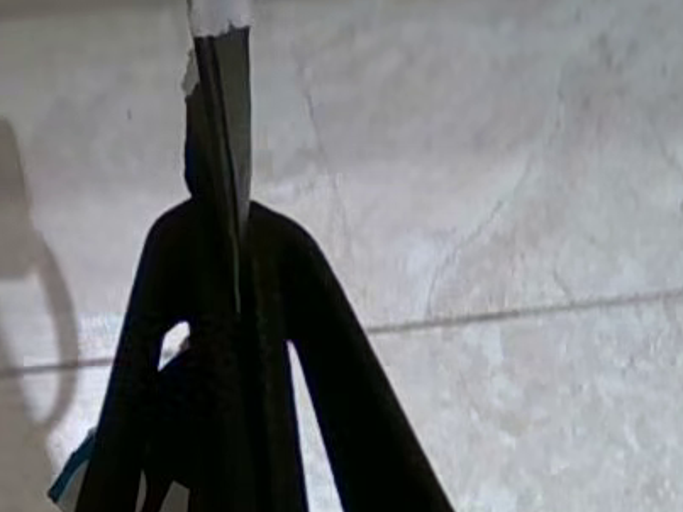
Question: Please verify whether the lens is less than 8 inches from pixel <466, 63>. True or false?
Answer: False.

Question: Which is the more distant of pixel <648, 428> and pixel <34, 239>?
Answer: Pixel <648, 428>.

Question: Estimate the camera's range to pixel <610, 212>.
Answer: 18.1 inches.

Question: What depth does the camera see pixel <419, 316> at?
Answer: 17.1 inches.

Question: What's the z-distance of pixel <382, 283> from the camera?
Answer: 16.9 inches.

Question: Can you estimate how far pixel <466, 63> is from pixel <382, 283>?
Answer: 3.5 inches.

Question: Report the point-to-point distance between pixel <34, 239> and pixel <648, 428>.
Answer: 10.0 inches.

